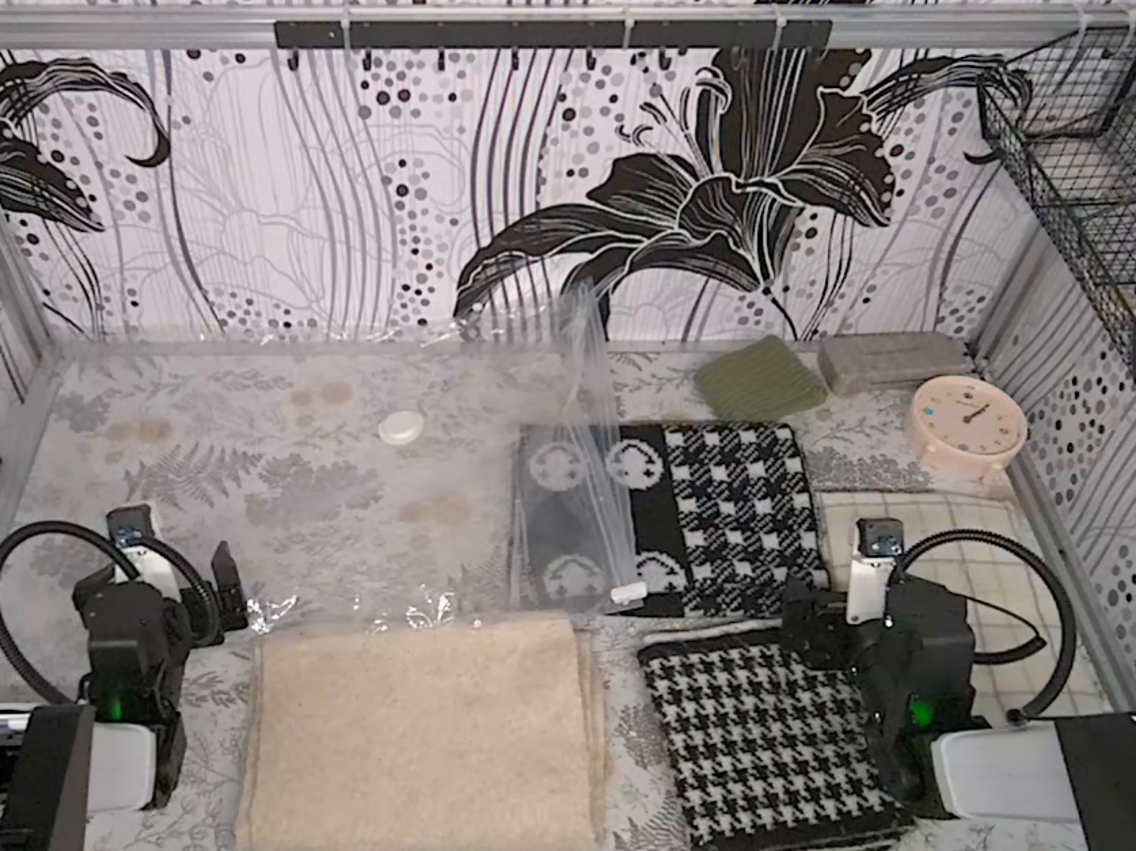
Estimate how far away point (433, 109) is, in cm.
103.0
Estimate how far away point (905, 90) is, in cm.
101.8
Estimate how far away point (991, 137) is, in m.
1.007
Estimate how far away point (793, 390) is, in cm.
113.1
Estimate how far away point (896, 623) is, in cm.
74.3
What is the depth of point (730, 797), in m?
0.838
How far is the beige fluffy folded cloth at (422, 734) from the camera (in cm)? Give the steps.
Actual size ≈ 33.0 cm
Edges: (238, 734), (607, 734)
Size in pixels = 607 - 238 = 369 px
Focal length ≈ 990 px
Depth = focal length × actual size / size in pixels = 990 × 33.0 / 369 = 88.5 cm
